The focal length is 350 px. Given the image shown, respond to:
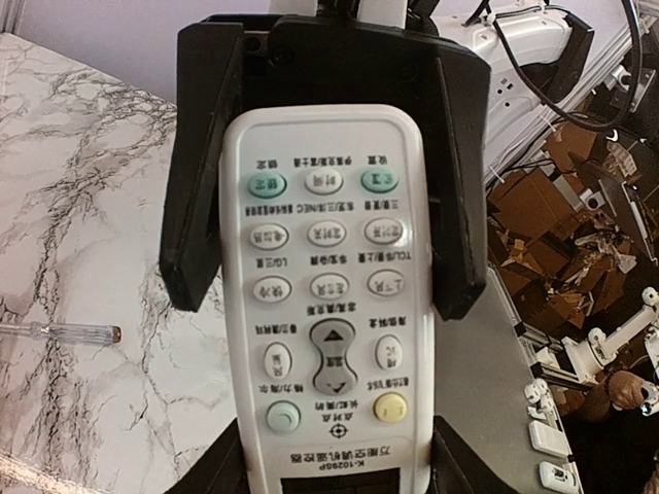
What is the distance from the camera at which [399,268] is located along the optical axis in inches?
2.94

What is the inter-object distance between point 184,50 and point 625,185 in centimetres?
68.0

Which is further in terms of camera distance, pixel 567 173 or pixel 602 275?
pixel 602 275

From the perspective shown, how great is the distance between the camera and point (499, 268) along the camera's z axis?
1.85 metres

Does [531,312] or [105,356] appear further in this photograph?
[531,312]

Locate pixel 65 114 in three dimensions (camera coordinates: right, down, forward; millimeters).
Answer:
(-352, -182, 333)

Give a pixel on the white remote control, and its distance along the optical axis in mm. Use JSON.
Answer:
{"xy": [330, 298], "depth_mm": 74}

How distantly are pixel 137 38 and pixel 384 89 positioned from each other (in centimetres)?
58.5

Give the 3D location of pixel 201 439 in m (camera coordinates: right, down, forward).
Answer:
(-0.102, 0.140, 0.224)

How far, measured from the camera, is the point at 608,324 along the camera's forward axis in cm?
285.7

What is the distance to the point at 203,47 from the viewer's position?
80 mm

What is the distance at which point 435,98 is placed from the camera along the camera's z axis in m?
0.09

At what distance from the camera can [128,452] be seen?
0.604 feet

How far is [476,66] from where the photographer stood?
0.297 ft

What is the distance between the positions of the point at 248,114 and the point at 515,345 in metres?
0.75

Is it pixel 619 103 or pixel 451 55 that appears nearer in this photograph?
pixel 451 55

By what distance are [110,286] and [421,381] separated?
0.923 feet

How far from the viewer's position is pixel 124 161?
1.164ft

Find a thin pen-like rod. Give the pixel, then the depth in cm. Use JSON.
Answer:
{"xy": [62, 331], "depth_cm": 20.4}
